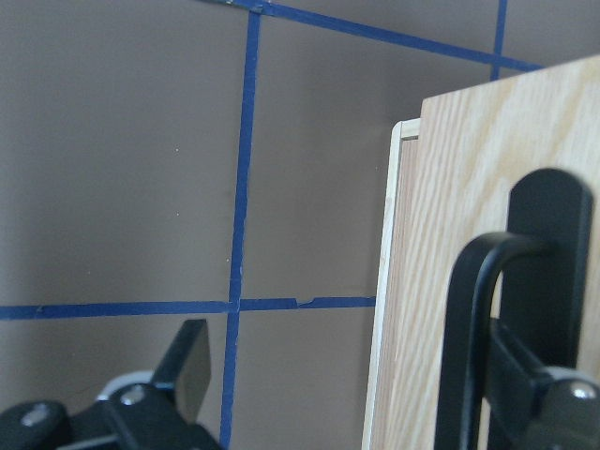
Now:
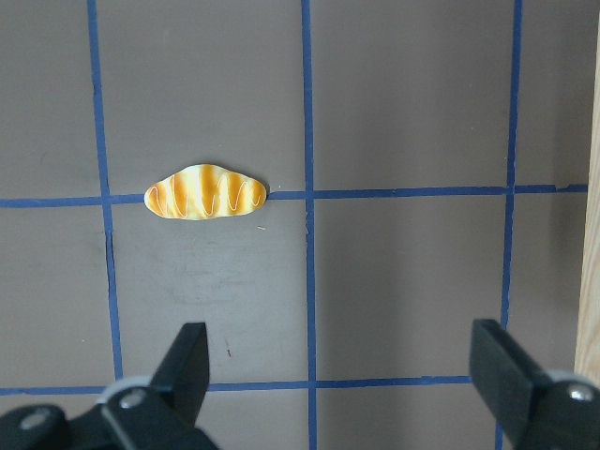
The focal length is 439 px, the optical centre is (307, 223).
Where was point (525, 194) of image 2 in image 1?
[254, 312]
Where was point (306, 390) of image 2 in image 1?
out of view
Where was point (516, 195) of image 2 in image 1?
[241, 313]
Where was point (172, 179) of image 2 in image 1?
out of view
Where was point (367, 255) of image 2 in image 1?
out of view
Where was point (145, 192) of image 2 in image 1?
out of view
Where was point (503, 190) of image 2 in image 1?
[225, 307]
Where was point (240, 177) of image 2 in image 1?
out of view
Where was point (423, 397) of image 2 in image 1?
out of view
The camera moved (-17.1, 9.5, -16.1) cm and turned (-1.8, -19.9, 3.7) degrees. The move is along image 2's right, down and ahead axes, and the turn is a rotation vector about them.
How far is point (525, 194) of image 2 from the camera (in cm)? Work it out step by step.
In image 1: (254, 312)
Lens distortion: small
With the camera's turn undone = (254, 312) rotated by (1.8, 19.9, -3.7) degrees = (414, 298)
Disparity in x = 414 − 525 = -111 px
Pixels from centre = 414 − 307 = 107 px
Depth = (focal length × move right − pixels from centre × move ahead) ÷ disparity = (439 × (-17.1) − 107 × (-16.1)) ÷ (-111) = (-7506.9 − (-1722.7)) ÷ (-111) = -5784.2 ÷ (-111) = 52.1 cm
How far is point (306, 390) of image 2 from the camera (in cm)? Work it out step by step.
In image 1: out of view, so can't triangulate
Depth by eye ≈ 55.1 cm
